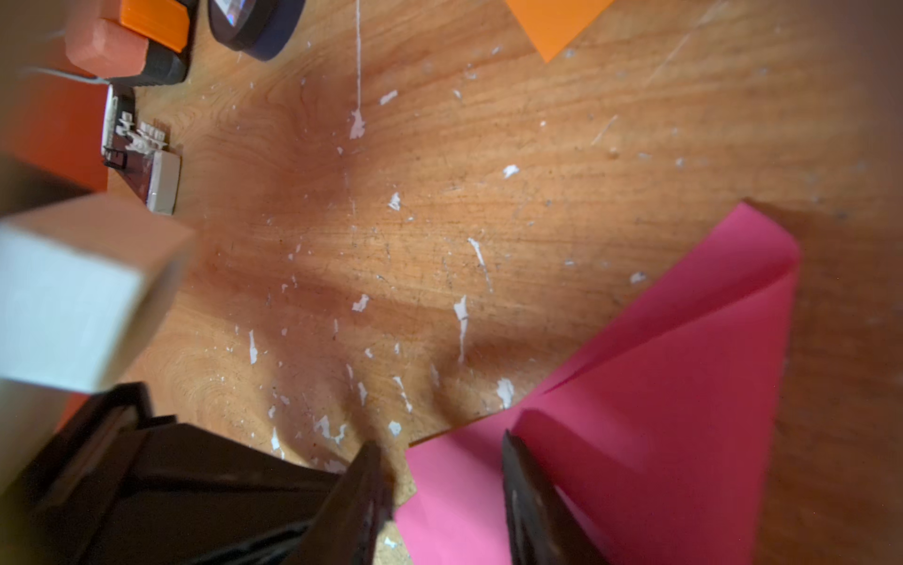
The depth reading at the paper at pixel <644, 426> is 7 cm.
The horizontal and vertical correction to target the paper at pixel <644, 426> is 5 cm right and 2 cm up.
